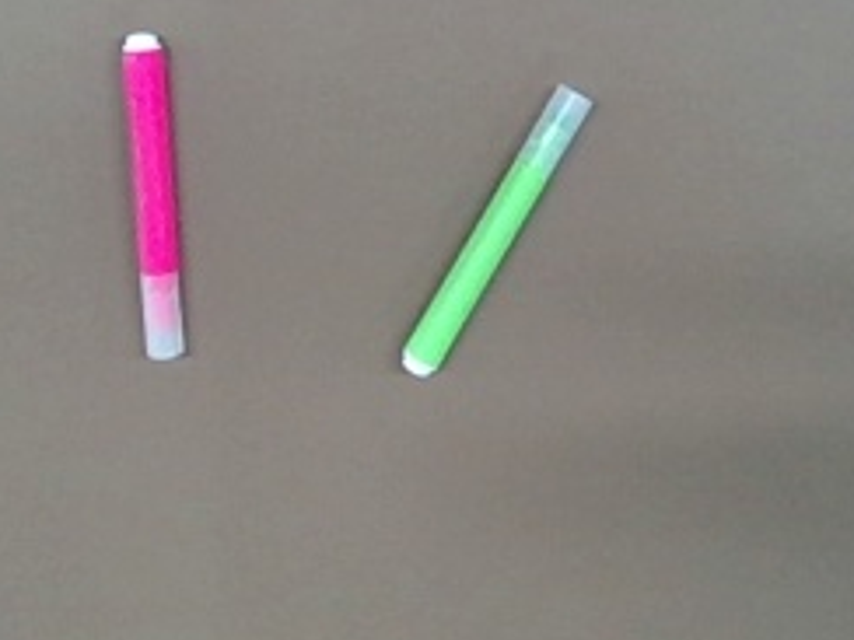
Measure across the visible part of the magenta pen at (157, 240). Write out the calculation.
True size: about 13.3 cm
Opposite edges: (143, 32), (165, 357)
Apparent size = sqrt((165 - 143)^2 + (357 - 32)^2) = 326 px
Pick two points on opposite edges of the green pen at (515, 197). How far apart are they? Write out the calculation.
True size: about 13.3 cm
Opposite edges: (413, 371), (578, 91)
Apparent size = sqrt((578 - 413)^2 + (371 - 91)^2) = 325 px
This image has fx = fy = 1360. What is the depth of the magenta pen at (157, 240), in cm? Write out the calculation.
Depth = focal length * true size / apparent size = 1360 * 13.3 / 326 = 55.5 cm
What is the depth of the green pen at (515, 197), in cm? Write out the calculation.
Depth = focal length * true size / apparent size = 1360 * 13.3 / 325 = 55.7 cm
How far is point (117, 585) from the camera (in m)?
0.588
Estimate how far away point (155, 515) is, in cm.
58.2
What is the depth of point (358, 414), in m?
0.574
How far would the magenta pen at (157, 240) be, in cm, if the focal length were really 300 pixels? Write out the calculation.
Depth = focal length * true size / apparent size = 300 * 13.3 / 326 = 12.2 cm
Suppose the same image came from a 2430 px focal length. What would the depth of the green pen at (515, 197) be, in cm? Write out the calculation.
Depth = focal length * true size / apparent size = 2430 * 13.3 / 325 = 99.4 cm
